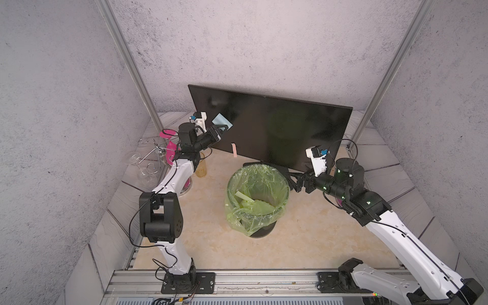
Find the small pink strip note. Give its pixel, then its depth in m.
(234, 151), 0.931 m
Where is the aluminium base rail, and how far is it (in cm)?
(210, 283), 74.2 cm
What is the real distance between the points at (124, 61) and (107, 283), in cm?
91.3
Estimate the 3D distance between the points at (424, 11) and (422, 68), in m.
0.202
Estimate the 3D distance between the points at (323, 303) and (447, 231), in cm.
50.1
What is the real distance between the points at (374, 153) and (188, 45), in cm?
109.2
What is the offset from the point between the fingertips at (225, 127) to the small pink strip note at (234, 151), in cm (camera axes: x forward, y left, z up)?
8.1, -3.7, -10.2
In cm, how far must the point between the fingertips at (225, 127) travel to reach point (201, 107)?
13.7
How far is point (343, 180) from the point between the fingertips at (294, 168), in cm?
20.0
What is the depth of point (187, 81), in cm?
94.6
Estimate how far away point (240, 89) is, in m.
0.974
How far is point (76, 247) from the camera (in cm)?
60.4
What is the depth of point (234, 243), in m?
0.850
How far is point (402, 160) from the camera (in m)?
0.861
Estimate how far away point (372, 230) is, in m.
0.476
